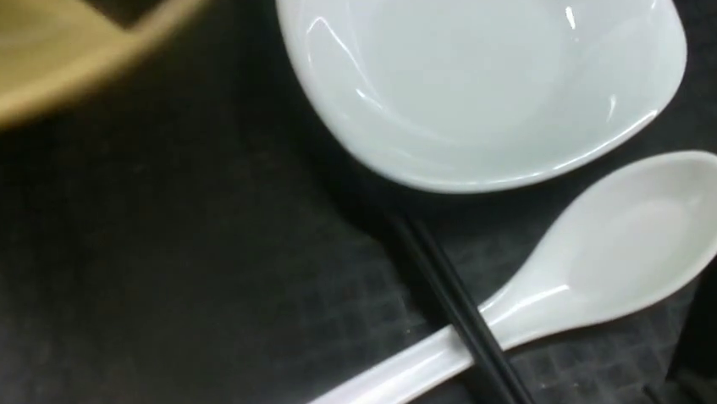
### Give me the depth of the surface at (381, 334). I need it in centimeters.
24.8

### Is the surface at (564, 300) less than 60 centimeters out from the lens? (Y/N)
Y

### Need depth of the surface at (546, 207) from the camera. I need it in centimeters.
26.4

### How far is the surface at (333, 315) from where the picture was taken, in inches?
9.9

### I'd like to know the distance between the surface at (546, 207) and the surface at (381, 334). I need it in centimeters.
7.3

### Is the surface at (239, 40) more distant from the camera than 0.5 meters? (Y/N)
N

